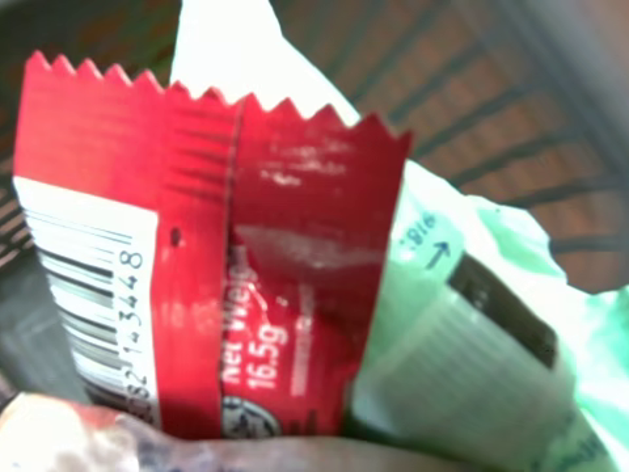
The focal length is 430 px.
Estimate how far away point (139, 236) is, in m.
0.07
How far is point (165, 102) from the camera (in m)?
0.06
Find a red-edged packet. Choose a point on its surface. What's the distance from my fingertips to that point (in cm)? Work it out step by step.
Where the fingertips would meet: pixel (280, 387), depth ≈ 9.5 cm
Red-edged packet: pixel (209, 203), depth ≈ 6.4 cm
Forward = object depth − fingertip depth = 6.4 − 9.5 = -3.1 cm
Right of the fingertips ≈ -1.0 cm
Down from the fingertips ≈ -3.9 cm
Distance = √(forward² + right² + down²) = √((-3.1)² + (-1.0)² + (-3.9)²) = 5.1 cm
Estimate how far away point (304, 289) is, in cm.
6.6
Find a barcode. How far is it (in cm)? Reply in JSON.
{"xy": [92, 231], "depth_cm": 6.7}
